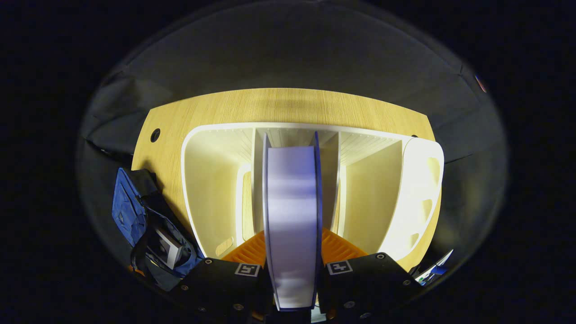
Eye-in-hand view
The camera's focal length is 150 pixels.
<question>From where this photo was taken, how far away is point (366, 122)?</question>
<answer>30.8 centimetres or so.</answer>
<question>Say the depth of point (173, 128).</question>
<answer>It's roughly 29.3 centimetres from the lens.</answer>
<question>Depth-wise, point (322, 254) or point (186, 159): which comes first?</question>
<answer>Point (322, 254), by the look of it.</answer>
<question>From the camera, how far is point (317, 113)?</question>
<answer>Close to 30.9 centimetres.</answer>
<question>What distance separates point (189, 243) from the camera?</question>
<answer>Approximately 24.4 centimetres.</answer>
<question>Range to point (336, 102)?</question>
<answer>Depth: 31.3 centimetres.</answer>
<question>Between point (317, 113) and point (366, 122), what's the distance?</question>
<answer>Roughly 12.6 centimetres in a straight line.</answer>
